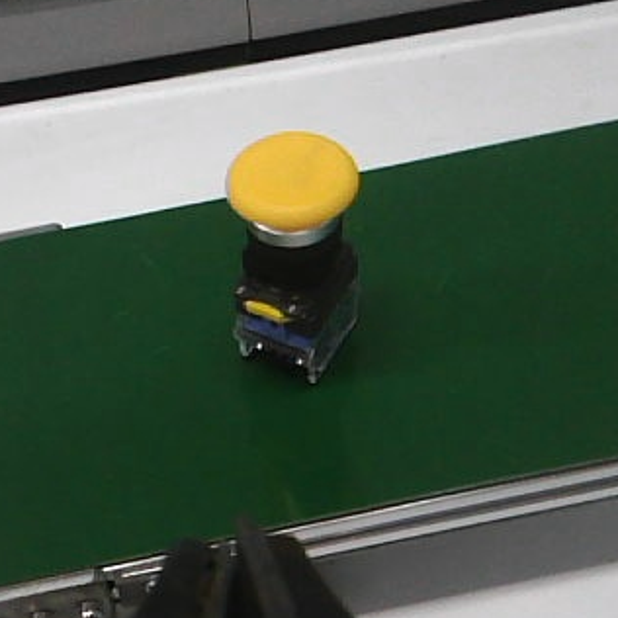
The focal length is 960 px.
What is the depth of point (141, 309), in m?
0.349
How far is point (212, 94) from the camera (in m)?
0.534
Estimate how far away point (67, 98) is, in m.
0.543
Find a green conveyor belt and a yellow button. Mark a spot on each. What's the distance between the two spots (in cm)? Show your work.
Green conveyor belt: pixel (603, 292), depth ≈ 33.3 cm
Yellow button: pixel (294, 180), depth ≈ 26.2 cm
Difference across the image ≈ 11.4 cm
Depth difference = 33.3 - 26.2 = 7.1 cm
Total distance = √(difference across the image² + depth difference²) = √(11.4² + 7.1²) = 13.4 cm
